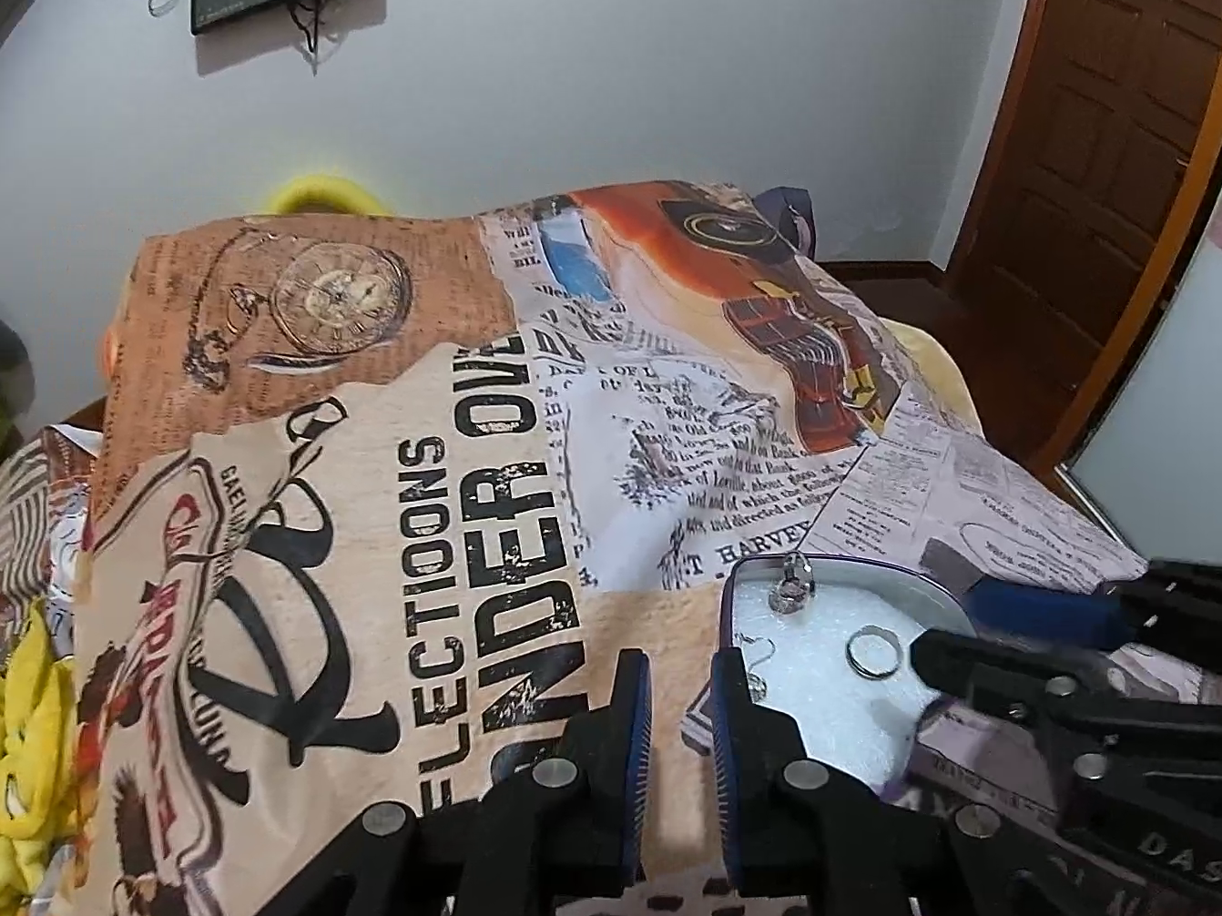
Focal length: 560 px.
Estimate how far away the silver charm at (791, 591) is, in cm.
21.1
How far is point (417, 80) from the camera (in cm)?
77.3
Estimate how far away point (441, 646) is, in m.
0.196
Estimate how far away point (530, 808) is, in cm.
7.0
